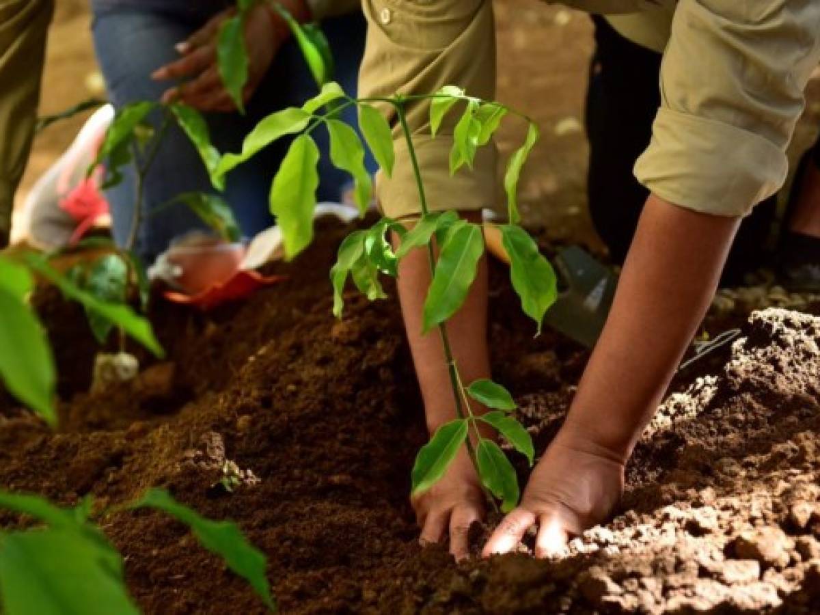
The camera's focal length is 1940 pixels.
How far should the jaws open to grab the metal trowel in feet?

approximately 0.3 feet

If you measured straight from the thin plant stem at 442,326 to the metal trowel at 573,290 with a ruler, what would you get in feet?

approximately 1.7 feet

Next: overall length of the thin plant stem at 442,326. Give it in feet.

approximately 1.3 feet

